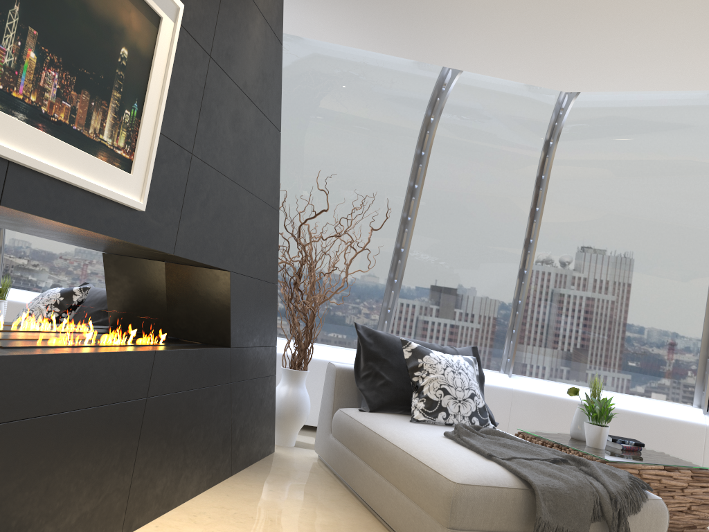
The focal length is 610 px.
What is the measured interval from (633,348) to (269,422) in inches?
136

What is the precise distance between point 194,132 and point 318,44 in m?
2.72

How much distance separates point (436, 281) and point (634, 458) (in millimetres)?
2435

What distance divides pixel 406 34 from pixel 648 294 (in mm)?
3235

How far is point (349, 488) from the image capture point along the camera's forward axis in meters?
3.68

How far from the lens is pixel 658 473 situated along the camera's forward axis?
12.5ft

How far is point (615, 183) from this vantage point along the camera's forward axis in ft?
17.9

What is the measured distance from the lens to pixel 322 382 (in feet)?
17.6

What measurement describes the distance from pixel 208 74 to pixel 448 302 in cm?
380

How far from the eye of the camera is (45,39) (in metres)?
1.69

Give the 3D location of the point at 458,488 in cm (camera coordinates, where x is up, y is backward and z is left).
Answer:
(-92, -255, -43)

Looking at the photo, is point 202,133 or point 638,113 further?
point 638,113

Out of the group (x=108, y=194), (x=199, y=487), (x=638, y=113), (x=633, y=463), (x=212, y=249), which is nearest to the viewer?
(x=108, y=194)

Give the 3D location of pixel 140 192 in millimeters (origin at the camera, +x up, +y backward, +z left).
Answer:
(266, -2236, 780)

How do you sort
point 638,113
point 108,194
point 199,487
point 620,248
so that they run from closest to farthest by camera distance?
point 108,194
point 199,487
point 638,113
point 620,248

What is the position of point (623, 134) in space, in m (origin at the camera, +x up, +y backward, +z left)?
(1.14, -5.32, -2.33)

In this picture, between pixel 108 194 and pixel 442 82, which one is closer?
pixel 108 194

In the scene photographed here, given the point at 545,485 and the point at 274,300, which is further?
the point at 274,300

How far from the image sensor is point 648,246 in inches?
214

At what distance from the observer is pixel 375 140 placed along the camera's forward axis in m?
5.52

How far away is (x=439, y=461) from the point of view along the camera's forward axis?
2.82 metres

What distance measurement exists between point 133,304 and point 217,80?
1.15 meters

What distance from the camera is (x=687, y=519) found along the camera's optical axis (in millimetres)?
3938
